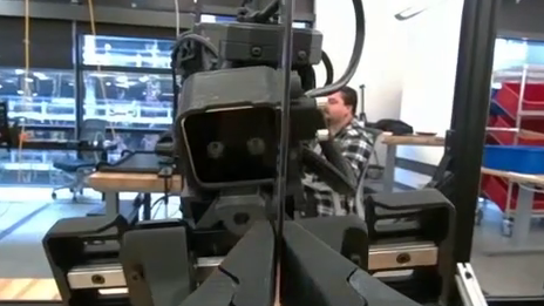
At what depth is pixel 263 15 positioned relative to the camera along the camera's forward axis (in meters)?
0.226

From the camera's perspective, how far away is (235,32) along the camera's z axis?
21.6 cm

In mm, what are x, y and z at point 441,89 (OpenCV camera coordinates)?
(1823, -680, 4308)

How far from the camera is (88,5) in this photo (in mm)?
3920

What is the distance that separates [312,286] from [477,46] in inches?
20.56

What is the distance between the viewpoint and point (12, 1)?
3771 millimetres

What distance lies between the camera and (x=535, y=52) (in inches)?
172.15

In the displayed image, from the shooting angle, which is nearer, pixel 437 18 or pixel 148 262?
pixel 148 262

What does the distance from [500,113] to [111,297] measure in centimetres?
447.4

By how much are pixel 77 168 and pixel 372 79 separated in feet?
11.351

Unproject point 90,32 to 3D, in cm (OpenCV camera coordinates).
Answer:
(-193.1, -128.6, 394.6)

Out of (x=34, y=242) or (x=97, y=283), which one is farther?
(x=34, y=242)

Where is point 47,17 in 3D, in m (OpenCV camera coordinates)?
(-2.357, -1.429, 3.848)

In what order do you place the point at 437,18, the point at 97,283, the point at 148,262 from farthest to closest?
1. the point at 437,18
2. the point at 97,283
3. the point at 148,262

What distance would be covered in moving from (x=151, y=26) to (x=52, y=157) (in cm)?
180.0

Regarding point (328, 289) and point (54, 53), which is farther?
point (54, 53)

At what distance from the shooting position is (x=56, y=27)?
3873 millimetres

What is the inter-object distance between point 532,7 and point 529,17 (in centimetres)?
10.4

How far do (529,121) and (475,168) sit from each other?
13.543 ft

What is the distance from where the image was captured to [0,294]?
22.16 inches

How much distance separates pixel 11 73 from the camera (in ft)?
12.478

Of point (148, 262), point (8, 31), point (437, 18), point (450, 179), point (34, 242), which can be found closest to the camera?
point (148, 262)

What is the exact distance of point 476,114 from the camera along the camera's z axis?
1.671ft
